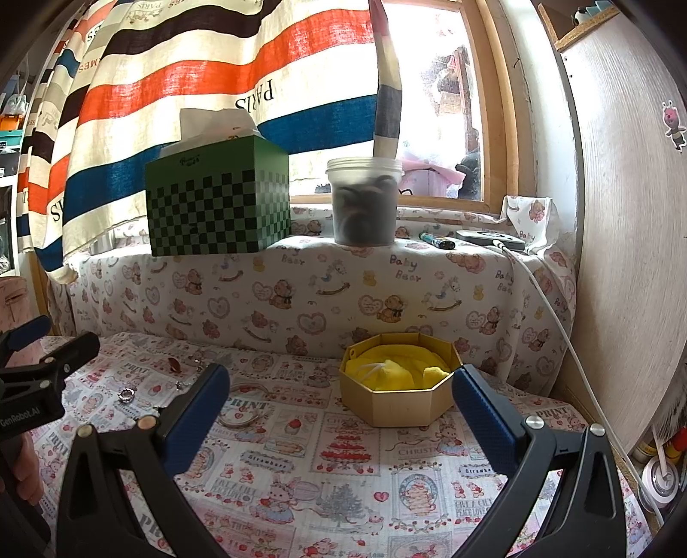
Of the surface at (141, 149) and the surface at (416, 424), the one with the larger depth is the surface at (141, 149).
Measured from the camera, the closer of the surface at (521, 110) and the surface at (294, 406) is the surface at (294, 406).
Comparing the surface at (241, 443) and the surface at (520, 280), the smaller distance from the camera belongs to the surface at (241, 443).
